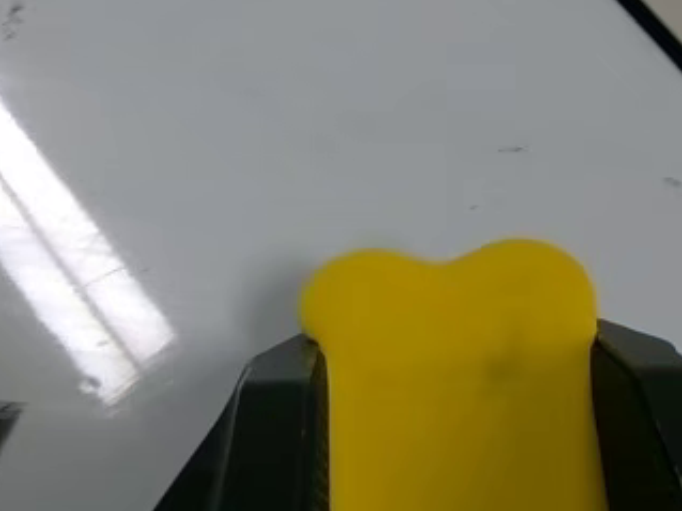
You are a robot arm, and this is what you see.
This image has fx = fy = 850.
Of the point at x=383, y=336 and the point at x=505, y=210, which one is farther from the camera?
The point at x=505, y=210.
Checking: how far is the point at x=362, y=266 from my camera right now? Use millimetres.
About 96 mm.
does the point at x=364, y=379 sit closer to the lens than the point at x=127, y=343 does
Yes.
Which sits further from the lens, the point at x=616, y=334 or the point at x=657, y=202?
The point at x=657, y=202.
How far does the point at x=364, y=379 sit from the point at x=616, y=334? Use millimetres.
About 28 mm.
